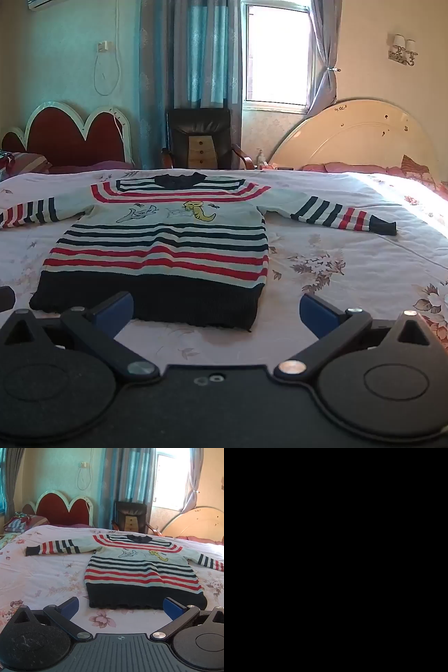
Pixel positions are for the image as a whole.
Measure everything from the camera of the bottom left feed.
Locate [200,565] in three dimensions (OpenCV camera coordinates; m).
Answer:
(0.442, 0.020, 0.546)

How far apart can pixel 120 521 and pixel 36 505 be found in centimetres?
146.9

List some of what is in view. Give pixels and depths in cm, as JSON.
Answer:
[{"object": "floral bedspread", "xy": [35, 577], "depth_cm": 38.8}, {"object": "sweater", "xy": [138, 572], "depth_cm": 46.4}]

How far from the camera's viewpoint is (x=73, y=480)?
1676 mm

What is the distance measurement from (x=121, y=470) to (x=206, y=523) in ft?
5.37

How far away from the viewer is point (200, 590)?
367mm

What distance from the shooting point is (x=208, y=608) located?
30.5cm

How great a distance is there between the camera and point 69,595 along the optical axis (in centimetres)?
35.3

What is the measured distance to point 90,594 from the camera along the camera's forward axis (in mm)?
358

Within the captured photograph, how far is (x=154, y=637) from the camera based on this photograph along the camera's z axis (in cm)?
6.0

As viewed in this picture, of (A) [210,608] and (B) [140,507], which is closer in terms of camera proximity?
(A) [210,608]

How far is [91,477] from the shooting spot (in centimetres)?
164.6

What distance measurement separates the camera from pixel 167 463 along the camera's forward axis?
144.0 cm

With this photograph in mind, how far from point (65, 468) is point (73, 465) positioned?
15.3cm

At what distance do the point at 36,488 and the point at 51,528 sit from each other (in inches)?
64.64

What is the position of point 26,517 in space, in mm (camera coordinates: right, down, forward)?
(-1184, -607, 1445)

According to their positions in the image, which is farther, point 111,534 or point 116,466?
point 116,466

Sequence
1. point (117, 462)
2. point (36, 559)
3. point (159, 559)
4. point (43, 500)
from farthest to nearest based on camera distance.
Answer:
1. point (43, 500)
2. point (117, 462)
3. point (159, 559)
4. point (36, 559)
